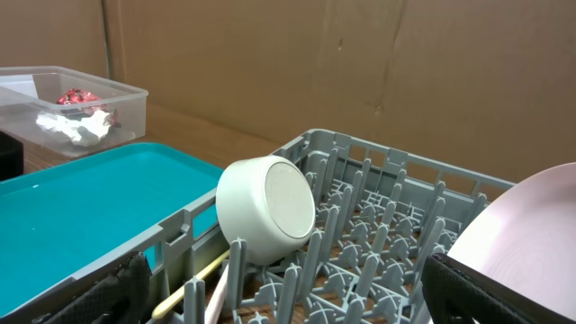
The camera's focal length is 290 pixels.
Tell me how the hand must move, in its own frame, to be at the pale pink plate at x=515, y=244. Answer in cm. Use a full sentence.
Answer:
In the end effector's own frame, reaching the pale pink plate at x=515, y=244 takes a move of 21.3 centimetres right, 11.2 centimetres down and 14.3 centimetres forward.
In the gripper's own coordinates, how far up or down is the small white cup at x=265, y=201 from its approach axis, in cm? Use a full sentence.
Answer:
In the gripper's own frame, the vertical correction needed to align with the small white cup at x=265, y=201 is 7.5 centimetres down.
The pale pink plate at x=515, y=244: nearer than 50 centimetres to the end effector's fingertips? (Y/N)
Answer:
Y
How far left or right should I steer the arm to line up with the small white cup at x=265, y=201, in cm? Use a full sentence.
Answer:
The sideways correction needed to align the end effector with the small white cup at x=265, y=201 is 2.0 centimetres left.
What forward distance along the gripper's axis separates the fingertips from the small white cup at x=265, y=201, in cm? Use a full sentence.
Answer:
Along where the gripper points, the separation between its tips and the small white cup at x=265, y=201 is 15.8 centimetres.
